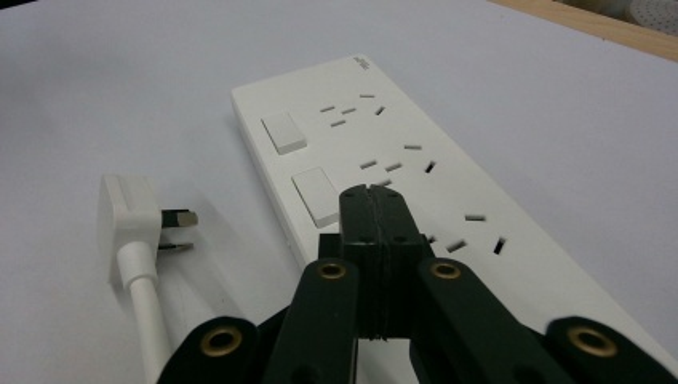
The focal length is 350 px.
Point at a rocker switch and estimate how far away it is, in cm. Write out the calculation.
Location: (317, 196)
Edge pixels: (304, 204), (333, 188)
Apparent size = sqrt((333 - 304)^2 + (204 - 188)^2) = 33 px
Actual size: about 1.4 cm
Distance = focal length * actual size / apparent size = 350 * 1.4 / 33 = 14.8 cm
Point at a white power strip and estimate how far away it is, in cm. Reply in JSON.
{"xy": [400, 151], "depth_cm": 15.7}
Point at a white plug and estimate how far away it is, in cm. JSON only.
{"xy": [128, 212], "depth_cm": 12.4}
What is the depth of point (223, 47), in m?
0.271
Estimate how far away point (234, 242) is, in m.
0.157
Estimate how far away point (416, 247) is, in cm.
7.4
